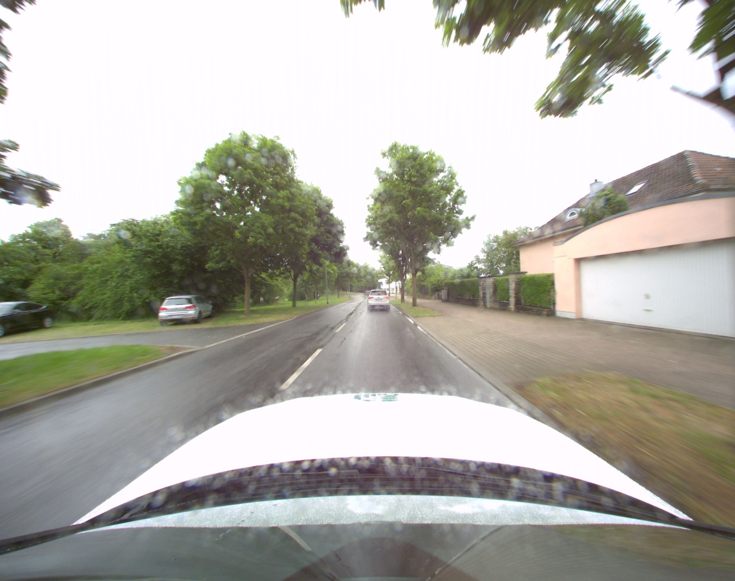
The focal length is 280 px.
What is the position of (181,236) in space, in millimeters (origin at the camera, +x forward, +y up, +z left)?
(16675, 3118, 11574)

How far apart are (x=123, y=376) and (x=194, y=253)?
534 inches

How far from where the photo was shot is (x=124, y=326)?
14.4 m

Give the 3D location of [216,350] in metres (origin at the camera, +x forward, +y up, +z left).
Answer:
(7.38, -1.63, 4.18)

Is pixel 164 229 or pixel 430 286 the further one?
pixel 430 286

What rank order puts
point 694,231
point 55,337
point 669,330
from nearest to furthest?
1. point 694,231
2. point 669,330
3. point 55,337

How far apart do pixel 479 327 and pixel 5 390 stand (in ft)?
35.3

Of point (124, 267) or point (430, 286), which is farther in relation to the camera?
point (430, 286)

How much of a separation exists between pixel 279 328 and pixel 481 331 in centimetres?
799

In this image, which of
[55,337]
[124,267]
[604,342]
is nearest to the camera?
[604,342]

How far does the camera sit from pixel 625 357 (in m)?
5.07

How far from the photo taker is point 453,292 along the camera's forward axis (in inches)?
1052

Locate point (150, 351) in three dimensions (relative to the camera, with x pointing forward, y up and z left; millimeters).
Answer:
(6635, -1501, 5362)

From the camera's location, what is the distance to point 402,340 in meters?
8.34

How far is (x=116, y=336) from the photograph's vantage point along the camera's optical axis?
1144 centimetres

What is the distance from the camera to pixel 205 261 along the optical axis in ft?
56.1

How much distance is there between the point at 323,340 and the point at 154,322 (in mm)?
13086

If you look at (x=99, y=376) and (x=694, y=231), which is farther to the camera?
(x=694, y=231)

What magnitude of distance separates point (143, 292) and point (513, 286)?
2145 cm

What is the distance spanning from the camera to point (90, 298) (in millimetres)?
16664

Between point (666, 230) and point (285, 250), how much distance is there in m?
18.2

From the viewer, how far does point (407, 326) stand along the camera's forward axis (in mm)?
11412

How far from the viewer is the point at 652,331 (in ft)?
23.5
